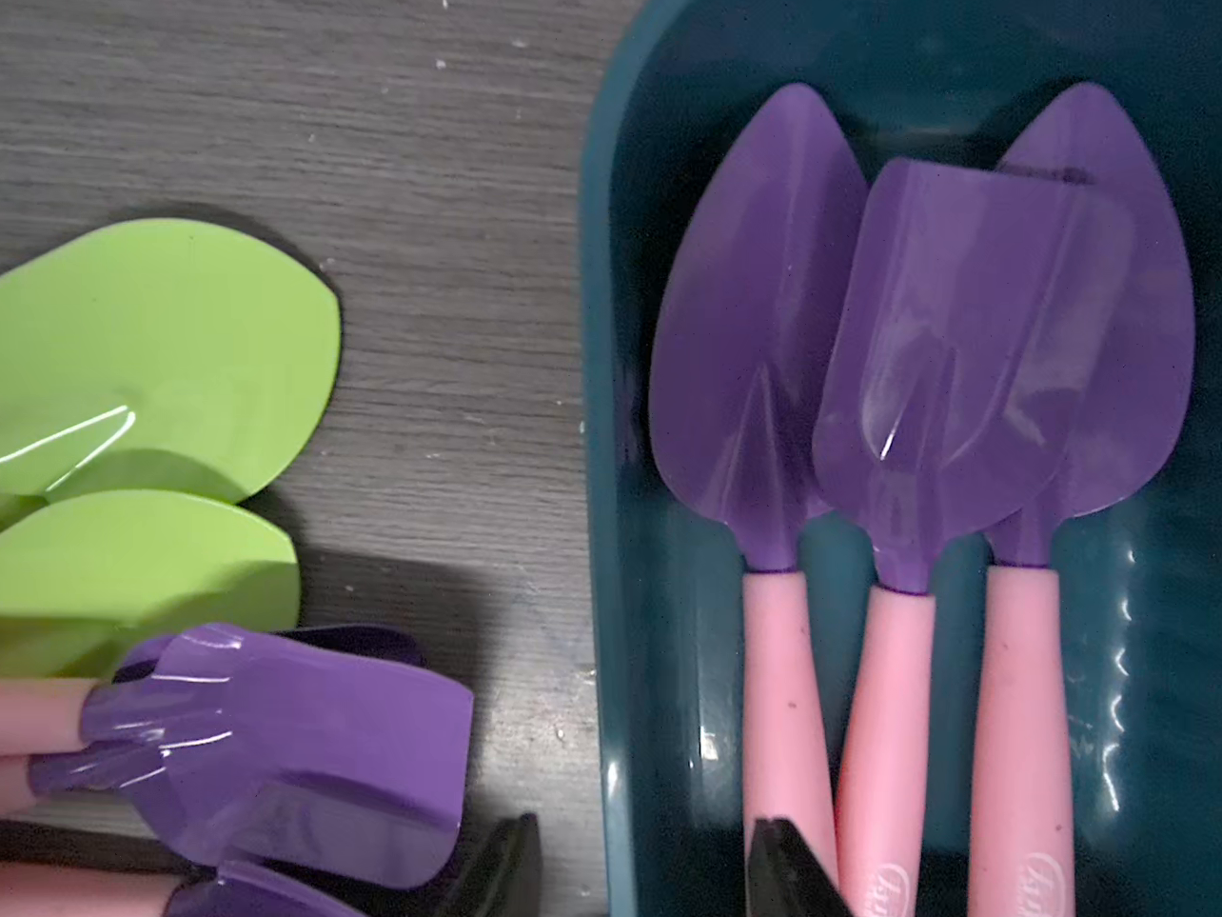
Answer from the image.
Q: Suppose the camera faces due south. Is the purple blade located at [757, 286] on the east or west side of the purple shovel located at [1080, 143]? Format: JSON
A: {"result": "east"}
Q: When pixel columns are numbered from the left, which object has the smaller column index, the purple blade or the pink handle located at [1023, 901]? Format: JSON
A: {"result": "the purple blade"}
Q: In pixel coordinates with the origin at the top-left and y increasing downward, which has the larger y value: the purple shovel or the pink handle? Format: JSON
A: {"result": "the pink handle"}
